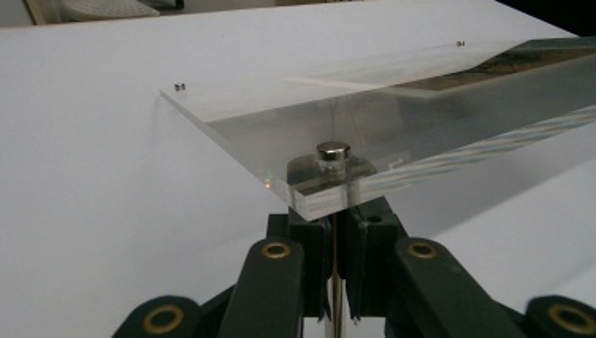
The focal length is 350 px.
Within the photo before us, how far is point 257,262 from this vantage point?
0.228ft

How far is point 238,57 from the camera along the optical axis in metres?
0.329

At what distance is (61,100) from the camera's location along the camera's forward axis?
0.831 feet

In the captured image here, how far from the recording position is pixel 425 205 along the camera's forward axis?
0.212 m

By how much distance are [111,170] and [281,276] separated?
0.181 meters

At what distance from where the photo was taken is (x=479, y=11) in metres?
0.506

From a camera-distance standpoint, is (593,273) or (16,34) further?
(16,34)

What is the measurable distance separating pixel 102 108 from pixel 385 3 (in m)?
0.406

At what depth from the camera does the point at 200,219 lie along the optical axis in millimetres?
188

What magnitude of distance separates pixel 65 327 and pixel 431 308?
0.153 metres

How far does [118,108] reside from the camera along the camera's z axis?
0.253 metres

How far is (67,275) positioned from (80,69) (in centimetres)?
20.2

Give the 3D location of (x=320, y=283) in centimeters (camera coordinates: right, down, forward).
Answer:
(0.5, 2.7, 8.2)

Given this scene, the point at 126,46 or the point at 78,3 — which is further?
the point at 78,3

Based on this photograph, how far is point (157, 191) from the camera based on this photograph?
0.654 ft

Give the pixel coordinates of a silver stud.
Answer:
(333,153)

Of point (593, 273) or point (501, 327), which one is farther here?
point (593, 273)

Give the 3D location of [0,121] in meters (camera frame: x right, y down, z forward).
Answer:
(-0.203, -0.032, 0.230)
